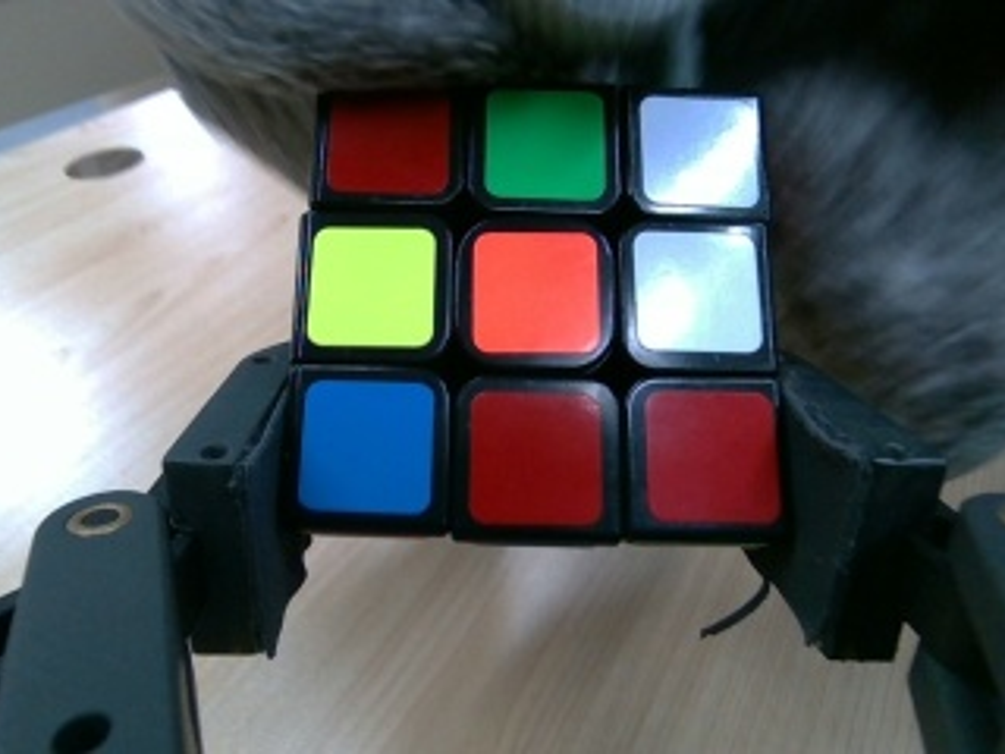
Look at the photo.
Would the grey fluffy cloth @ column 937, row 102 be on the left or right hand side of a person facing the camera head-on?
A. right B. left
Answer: B
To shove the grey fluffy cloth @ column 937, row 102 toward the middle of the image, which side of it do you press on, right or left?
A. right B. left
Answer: A
